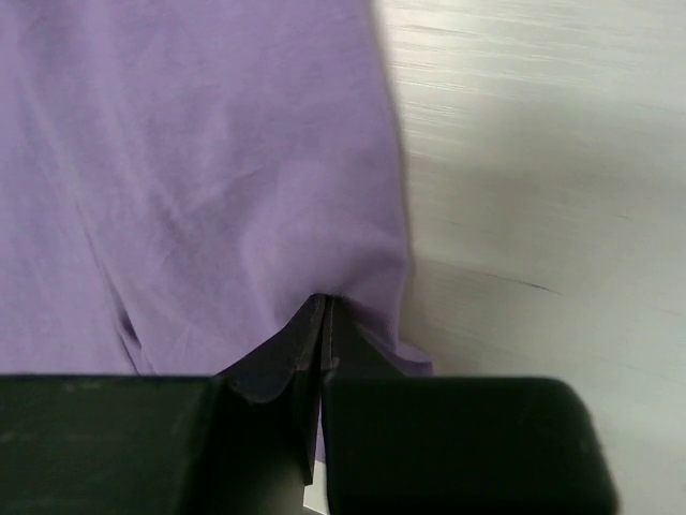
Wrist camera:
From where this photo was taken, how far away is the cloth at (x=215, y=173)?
15.0 centimeters from the camera.
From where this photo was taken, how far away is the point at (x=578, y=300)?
12.0 centimeters from the camera.
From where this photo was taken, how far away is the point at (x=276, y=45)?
12.4 centimeters from the camera.
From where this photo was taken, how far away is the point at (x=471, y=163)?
11.4 centimeters from the camera.
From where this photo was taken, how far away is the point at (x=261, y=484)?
6.0 centimeters from the camera.
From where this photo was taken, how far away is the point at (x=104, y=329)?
21.9 centimeters from the camera.
